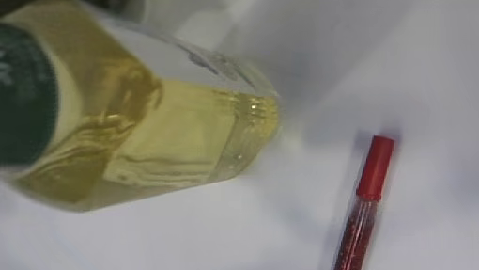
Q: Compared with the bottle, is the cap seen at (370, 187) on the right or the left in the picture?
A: Right.
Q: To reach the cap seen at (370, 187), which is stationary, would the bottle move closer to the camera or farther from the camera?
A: Farther.
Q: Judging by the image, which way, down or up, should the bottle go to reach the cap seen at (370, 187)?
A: Down.
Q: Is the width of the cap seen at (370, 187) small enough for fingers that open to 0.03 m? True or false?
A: True.
